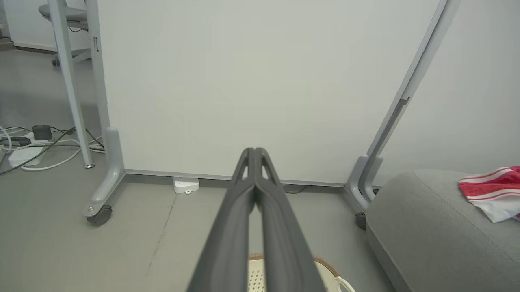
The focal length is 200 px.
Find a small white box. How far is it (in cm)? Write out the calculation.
Position in the image: (185, 185)
Endpoints: (173, 185), (198, 186)
Apparent size = √((198 − 173)² + (186 − 185)²) = 25 px
True size ≈ 9.3 cm
Depth = focal length × true size / apparent size = 200 × 9.3 / 25 = 74.4 cm
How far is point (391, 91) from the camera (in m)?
0.703
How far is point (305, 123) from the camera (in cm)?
72.3
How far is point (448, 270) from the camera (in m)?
0.392
